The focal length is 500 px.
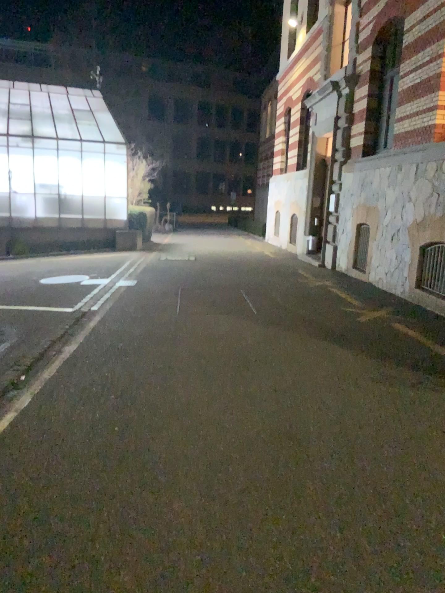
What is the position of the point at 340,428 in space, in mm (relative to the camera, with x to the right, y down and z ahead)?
(818, 952, 3404)

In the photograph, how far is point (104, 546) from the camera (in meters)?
2.19

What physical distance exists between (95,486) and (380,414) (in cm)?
210

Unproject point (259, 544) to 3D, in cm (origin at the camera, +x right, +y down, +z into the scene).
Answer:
(17, 114, 221)

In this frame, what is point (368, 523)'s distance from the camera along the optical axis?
238 centimetres

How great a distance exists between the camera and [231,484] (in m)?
2.69

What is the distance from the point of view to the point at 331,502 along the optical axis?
2539mm

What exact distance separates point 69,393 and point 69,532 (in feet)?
5.90

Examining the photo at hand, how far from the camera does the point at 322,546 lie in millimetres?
2207

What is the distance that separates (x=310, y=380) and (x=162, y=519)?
2.24m

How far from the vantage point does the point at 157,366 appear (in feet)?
15.2

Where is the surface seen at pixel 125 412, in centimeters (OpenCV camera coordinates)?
(-70, 89, 362)

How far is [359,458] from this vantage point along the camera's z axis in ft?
9.82

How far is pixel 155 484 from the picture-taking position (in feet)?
8.81

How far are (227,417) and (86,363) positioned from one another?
68.7 inches

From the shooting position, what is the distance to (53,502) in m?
2.50
